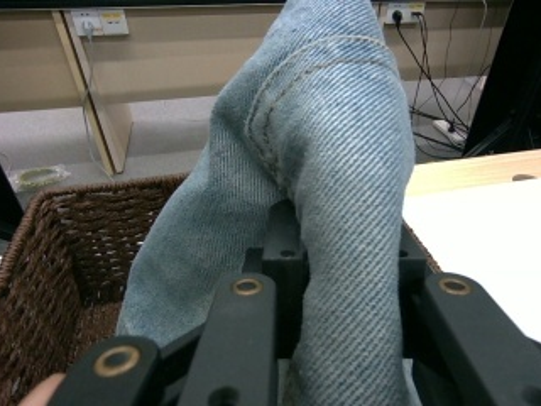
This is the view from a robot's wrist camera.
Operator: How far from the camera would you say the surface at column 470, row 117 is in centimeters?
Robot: 188.8
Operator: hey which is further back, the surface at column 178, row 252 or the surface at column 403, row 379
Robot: surface at column 178, row 252
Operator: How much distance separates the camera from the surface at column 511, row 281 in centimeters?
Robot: 36.1
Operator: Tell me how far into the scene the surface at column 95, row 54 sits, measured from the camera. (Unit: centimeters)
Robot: 144.7
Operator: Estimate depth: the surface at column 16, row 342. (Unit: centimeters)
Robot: 22.8
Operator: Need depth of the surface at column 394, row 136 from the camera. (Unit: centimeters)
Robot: 7.8
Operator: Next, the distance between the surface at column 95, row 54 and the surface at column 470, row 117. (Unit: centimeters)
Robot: 180.5
